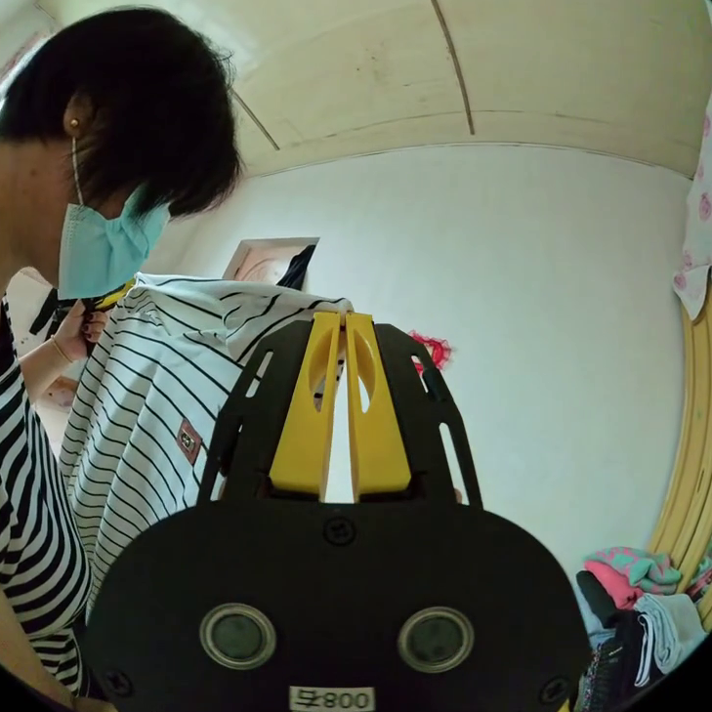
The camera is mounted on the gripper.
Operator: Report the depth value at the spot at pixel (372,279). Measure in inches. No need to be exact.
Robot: 117 in
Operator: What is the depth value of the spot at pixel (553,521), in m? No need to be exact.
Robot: 1.67 m
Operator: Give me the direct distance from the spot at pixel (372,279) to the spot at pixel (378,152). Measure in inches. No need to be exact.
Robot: 89 in
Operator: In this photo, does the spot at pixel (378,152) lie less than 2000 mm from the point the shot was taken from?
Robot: no
